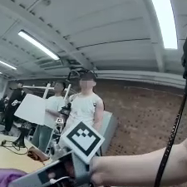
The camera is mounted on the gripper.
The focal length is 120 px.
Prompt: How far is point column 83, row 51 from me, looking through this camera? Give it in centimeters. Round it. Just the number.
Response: 348

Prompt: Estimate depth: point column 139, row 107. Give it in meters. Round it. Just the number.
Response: 3.03

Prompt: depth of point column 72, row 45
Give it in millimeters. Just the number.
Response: 3310

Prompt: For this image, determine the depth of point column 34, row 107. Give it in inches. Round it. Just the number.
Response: 29

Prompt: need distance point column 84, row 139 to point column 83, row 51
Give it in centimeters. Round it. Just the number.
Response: 348

